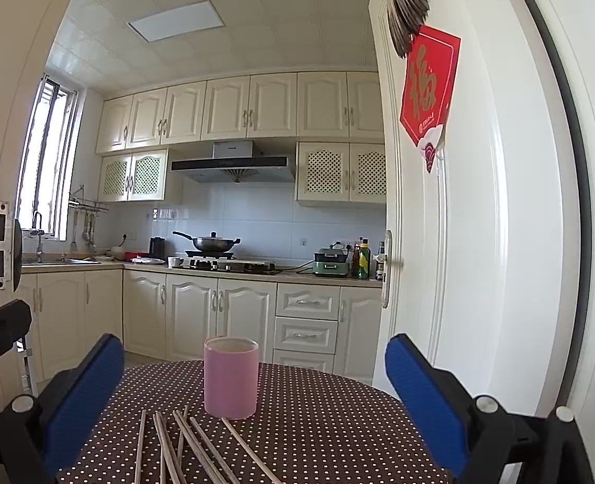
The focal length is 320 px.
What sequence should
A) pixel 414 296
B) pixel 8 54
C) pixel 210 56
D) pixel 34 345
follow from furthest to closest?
pixel 210 56, pixel 34 345, pixel 414 296, pixel 8 54

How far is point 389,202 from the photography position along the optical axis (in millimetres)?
1045

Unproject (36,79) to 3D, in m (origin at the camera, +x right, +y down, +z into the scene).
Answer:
(-0.434, -0.286, 0.368)

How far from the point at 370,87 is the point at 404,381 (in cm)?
240.6

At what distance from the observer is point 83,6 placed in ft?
3.909

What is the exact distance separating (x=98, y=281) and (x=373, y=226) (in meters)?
2.033

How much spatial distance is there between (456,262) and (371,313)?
4.678 ft

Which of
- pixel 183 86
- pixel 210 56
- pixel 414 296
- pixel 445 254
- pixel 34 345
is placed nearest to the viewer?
pixel 445 254

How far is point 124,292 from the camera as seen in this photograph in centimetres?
216.3

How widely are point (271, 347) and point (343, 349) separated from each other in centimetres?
45.8

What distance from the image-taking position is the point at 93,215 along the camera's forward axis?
8.087ft

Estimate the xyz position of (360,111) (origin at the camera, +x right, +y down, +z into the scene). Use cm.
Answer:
(46.6, -91.6, 215.4)

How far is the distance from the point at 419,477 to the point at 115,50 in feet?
8.506

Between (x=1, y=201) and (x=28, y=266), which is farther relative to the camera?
(x=28, y=266)

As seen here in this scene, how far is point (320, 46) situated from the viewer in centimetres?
189.3

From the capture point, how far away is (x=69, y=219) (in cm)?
218.9

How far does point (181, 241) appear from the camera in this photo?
2637 millimetres

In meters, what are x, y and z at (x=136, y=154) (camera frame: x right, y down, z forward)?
(-1.359, -0.760, 2.471)

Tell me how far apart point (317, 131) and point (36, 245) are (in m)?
2.215

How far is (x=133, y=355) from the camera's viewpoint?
6.975 ft

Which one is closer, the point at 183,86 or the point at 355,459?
the point at 355,459

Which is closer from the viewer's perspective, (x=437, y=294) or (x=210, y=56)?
(x=437, y=294)

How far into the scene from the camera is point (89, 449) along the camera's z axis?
0.835 ft
